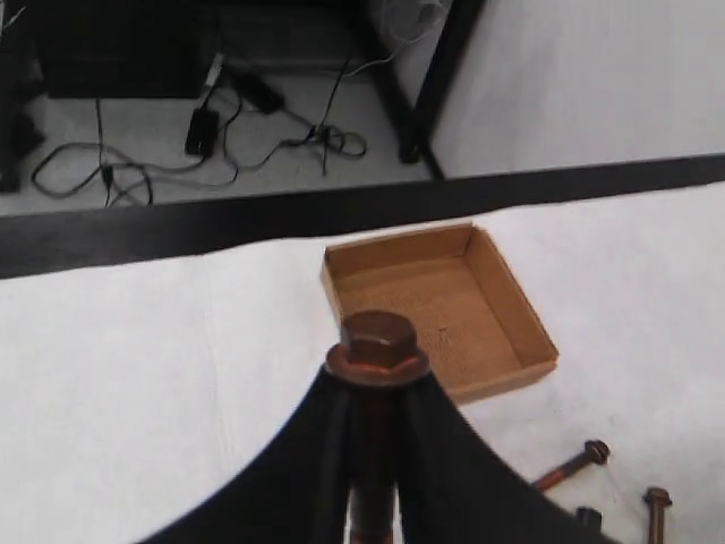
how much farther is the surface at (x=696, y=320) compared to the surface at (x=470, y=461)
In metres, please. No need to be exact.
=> The offset in depth of the surface at (x=696, y=320) relative to the surface at (x=470, y=461) is 0.49 m.
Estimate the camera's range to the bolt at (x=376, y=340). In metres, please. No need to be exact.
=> The camera sees the bolt at (x=376, y=340) at a depth of 0.10 m.
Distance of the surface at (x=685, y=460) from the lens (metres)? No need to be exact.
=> From the look of it, the surface at (x=685, y=460) is 0.47 m from the camera.
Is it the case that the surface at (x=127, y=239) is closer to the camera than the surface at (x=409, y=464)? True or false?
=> false
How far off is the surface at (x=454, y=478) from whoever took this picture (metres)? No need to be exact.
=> From the lens, the surface at (x=454, y=478) is about 0.07 m away.
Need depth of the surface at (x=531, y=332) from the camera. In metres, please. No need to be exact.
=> The surface at (x=531, y=332) is at a depth of 0.49 m.
